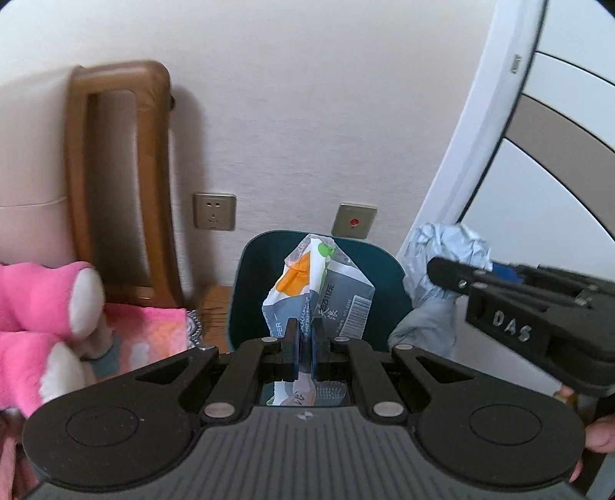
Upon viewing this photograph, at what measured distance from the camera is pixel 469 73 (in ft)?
1.152

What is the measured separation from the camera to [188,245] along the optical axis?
1.762ft

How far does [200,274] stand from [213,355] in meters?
0.553

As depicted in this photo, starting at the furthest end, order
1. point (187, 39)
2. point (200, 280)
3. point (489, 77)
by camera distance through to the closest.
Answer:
1. point (200, 280)
2. point (489, 77)
3. point (187, 39)

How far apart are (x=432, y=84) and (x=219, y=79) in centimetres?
32.5

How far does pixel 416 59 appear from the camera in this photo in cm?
33.5

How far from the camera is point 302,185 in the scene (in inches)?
19.05

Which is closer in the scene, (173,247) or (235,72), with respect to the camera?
(235,72)

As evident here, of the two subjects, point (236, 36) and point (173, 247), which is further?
point (173, 247)

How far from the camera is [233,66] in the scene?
315 millimetres

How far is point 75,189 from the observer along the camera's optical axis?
1.012ft

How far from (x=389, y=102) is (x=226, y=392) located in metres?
0.447

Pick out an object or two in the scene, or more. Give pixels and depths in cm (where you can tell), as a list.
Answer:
- dark teal bin (246, 285): 35.0 cm
- flattened carton (338, 296)

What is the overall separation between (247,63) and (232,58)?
2.2 centimetres

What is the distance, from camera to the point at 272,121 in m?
0.387

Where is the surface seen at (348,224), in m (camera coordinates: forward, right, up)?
(0.564, 0.081, 0.067)

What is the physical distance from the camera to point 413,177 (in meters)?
0.504

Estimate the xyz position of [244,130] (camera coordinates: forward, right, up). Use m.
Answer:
(0.390, -0.094, 0.188)
